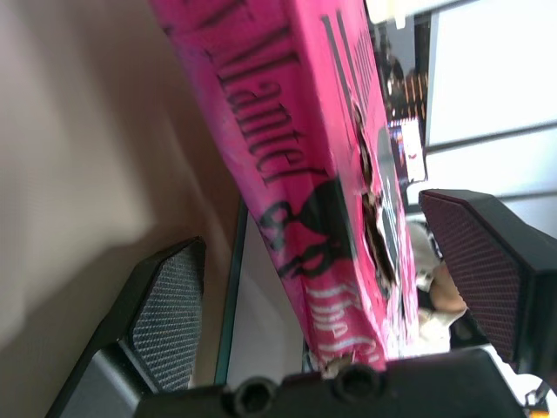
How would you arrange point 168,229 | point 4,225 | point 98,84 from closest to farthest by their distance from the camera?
point 4,225, point 98,84, point 168,229

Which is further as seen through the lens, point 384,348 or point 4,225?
point 384,348

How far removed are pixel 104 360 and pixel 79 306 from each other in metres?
0.02

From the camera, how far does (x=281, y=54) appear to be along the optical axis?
2.48 inches

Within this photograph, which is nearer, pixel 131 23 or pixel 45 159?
pixel 45 159

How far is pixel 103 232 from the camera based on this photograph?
79 millimetres

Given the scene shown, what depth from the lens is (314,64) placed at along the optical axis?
0.214ft

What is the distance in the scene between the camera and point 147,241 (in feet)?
0.31

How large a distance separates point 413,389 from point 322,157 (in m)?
0.04

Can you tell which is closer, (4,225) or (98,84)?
(4,225)

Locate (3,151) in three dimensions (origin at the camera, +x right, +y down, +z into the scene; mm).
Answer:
(-48, -10, 59)

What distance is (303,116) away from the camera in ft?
0.22

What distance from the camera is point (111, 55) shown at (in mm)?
85

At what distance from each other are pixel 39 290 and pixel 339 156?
0.07 m

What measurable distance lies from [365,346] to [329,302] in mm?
16

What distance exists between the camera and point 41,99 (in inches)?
2.59

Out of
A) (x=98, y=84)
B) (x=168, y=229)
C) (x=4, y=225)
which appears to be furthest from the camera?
(x=168, y=229)

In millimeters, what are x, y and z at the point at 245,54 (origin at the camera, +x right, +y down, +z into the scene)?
(-6, -29, 63)

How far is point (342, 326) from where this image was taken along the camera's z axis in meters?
0.08

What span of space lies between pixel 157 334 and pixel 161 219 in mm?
37

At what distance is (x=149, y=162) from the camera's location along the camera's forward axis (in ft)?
0.32

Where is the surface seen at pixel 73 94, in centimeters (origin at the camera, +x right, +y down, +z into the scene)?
(-4.4, -2.5, 7.3)

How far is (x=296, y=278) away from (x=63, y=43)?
72mm
